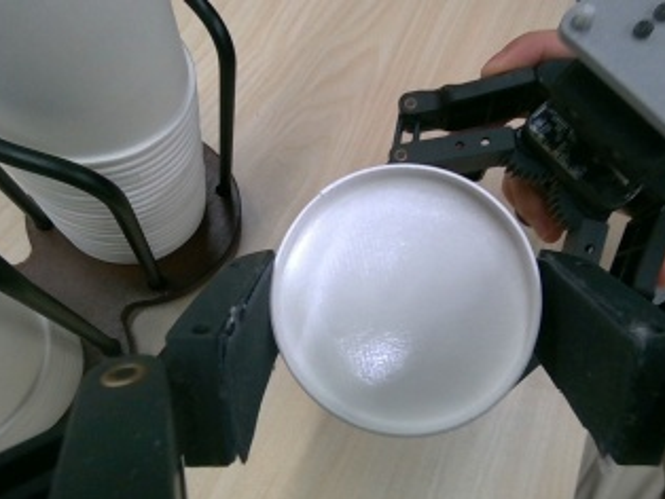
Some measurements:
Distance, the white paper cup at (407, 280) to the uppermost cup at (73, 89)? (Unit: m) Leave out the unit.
0.11

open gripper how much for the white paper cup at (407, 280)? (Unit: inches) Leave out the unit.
2

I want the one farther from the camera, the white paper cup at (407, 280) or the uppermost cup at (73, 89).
uppermost cup

